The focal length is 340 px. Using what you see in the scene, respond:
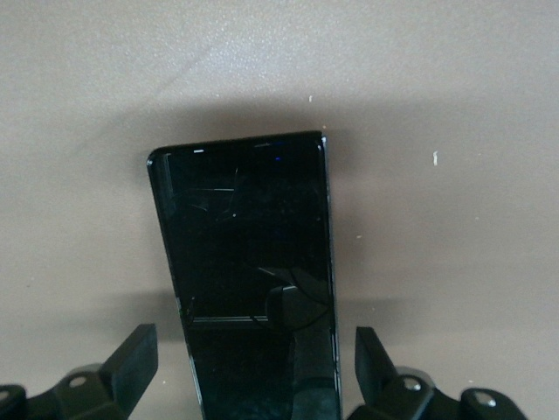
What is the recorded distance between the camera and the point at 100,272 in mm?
158

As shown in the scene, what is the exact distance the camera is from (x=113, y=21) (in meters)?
0.126

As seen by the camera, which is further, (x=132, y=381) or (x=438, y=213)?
(x=438, y=213)

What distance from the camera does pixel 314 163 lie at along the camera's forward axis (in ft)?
0.410

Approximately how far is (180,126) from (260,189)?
0.043m

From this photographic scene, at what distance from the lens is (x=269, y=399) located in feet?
0.524

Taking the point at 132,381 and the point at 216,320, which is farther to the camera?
the point at 216,320

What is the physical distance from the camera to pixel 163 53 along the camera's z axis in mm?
129

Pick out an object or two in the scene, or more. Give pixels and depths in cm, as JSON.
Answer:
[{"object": "phone", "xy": [244, 262], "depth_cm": 13.8}]

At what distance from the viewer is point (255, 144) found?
0.406ft

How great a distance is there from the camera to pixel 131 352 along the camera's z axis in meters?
0.126

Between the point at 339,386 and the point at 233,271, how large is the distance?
0.077m

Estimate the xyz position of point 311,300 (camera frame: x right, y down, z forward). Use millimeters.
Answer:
(13, 38, 143)

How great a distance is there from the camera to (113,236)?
153 mm

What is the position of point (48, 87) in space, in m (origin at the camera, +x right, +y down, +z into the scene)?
(-0.093, -0.049, 0.133)

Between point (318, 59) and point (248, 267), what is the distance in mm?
86

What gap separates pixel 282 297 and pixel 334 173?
0.056 m
